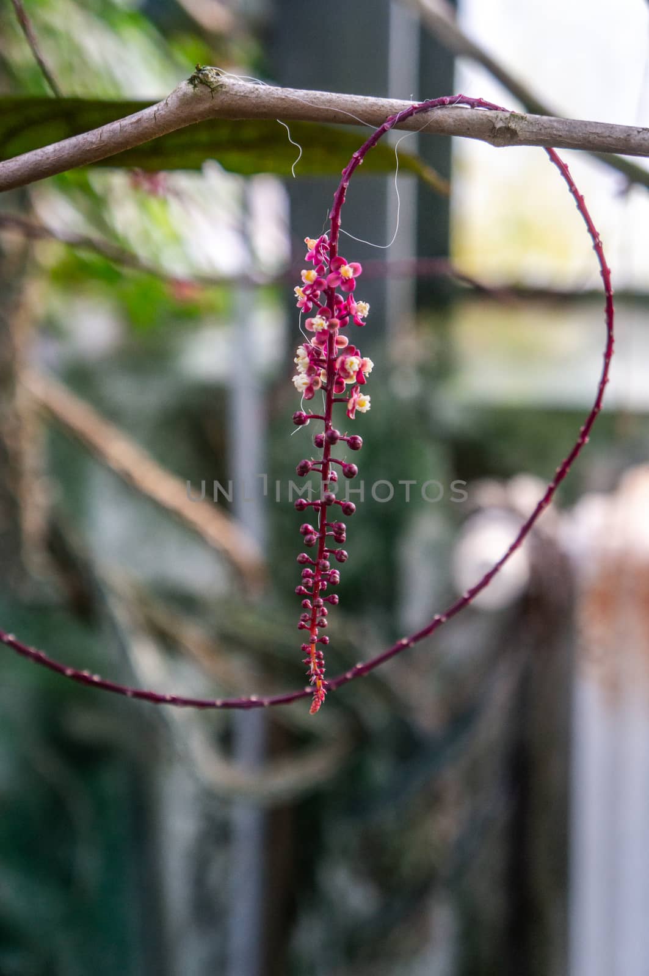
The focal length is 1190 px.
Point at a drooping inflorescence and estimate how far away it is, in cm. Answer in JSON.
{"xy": [336, 387], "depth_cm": 27.5}
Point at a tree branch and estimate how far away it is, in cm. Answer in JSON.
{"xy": [146, 476], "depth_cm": 66.0}
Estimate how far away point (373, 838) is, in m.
0.784
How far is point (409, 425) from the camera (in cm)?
78.3
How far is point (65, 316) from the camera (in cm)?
87.5
